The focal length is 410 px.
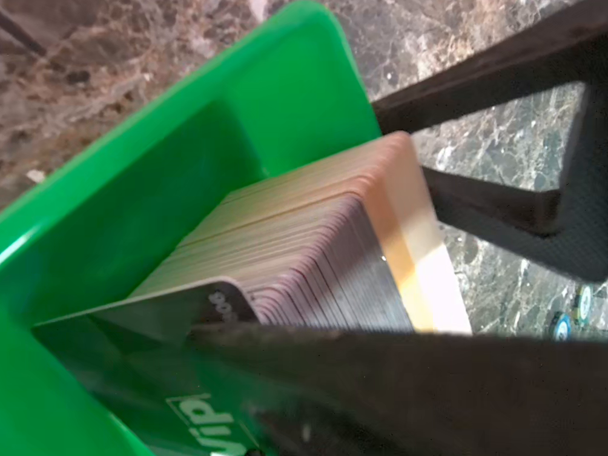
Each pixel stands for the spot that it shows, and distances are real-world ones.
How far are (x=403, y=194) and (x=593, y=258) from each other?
0.178 ft

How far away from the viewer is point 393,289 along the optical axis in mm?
93

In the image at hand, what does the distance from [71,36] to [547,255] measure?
0.128 meters

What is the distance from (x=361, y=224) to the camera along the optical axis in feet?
0.273

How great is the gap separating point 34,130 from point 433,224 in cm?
9.6

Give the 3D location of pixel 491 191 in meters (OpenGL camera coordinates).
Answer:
(0.051, 0.009, -0.118)

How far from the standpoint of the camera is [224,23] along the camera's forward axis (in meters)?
0.117

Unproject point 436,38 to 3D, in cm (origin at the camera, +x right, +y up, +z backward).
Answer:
(5.9, 8.0, -19.3)

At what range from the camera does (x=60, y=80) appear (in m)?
0.089

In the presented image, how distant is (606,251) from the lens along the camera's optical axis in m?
0.108

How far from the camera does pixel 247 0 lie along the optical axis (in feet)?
0.400

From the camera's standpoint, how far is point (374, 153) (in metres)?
0.092

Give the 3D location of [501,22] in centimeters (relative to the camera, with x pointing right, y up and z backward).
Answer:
(10.6, 10.5, -23.6)

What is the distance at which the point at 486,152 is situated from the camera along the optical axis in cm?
23.7

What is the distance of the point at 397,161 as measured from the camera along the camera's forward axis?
0.092 meters
